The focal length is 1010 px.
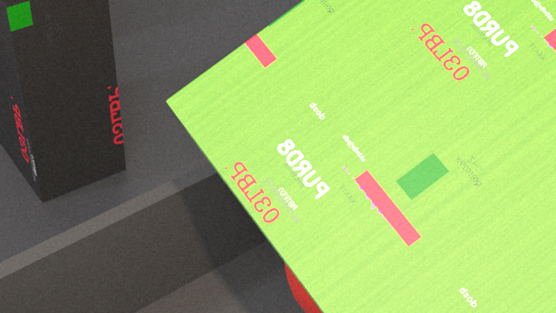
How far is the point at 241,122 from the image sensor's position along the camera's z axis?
0.41 m

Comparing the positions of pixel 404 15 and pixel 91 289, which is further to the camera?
pixel 91 289

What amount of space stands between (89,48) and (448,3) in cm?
23.9

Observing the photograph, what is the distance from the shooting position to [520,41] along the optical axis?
0.40 m

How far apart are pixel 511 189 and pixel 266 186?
3.71 inches

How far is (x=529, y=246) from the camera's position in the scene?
37.7 centimetres

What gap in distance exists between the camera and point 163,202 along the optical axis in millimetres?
516

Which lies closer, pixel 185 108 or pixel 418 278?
pixel 418 278

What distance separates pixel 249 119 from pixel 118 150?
0.24 m

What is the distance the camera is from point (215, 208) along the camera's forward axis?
21.48 inches

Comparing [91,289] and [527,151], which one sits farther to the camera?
[91,289]

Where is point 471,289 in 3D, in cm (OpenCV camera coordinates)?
(7.2, 4.9, 37.5)

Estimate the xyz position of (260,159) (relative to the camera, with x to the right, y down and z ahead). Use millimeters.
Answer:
(-7, 1, 402)

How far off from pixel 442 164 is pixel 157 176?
28.5 cm

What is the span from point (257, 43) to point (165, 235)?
0.501ft

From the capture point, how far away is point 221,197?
544mm

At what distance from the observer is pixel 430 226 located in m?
0.38

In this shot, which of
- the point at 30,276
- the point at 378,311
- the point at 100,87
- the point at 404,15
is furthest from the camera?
the point at 100,87

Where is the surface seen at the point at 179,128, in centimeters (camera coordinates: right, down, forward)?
(-6.6, -1.9, 67.5)

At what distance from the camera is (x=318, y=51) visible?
41.2cm

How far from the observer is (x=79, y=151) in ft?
2.00

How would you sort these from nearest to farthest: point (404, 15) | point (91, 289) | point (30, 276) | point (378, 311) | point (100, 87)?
1. point (378, 311)
2. point (404, 15)
3. point (30, 276)
4. point (91, 289)
5. point (100, 87)
